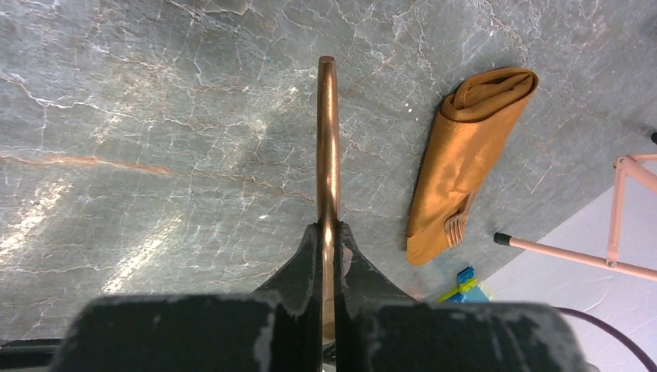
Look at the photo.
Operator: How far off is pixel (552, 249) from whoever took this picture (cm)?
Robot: 50.6
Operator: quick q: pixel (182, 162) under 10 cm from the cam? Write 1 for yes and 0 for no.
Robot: 0
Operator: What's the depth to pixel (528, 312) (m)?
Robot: 0.032
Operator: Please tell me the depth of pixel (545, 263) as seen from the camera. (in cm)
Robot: 78.5
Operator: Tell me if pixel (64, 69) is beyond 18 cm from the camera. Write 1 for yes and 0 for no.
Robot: 0
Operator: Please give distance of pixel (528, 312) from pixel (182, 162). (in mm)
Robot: 184
